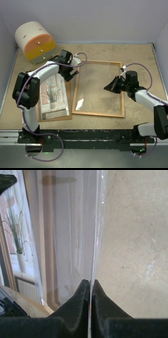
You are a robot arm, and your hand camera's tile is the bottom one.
[INFO] measured depth of the spot at pixel (113, 316) (m): 0.08
[INFO] foreground pick, the spot at pixel (73, 260) vs the spot at pixel (7, 313): spot at pixel (73, 260)
[INFO] the spot at pixel (1, 208) distance from lens (m): 0.51
